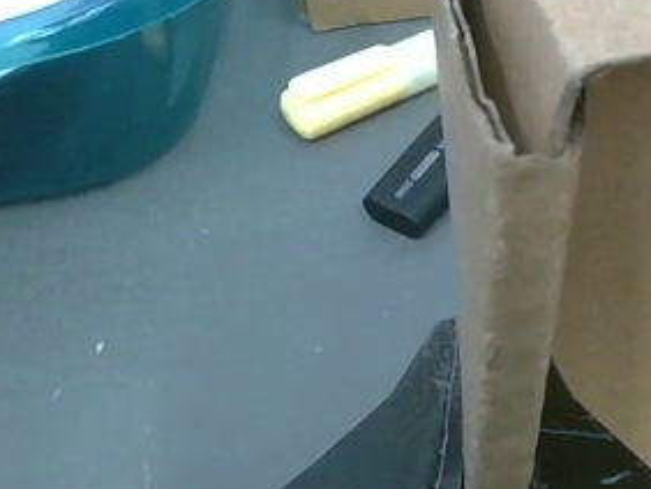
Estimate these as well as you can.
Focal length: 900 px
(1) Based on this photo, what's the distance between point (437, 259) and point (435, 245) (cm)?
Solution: 0.6 centimetres.
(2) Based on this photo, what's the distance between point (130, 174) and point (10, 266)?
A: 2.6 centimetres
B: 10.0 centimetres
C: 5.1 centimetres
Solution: C: 5.1 centimetres
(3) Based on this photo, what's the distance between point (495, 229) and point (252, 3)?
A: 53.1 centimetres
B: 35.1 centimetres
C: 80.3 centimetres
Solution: B: 35.1 centimetres
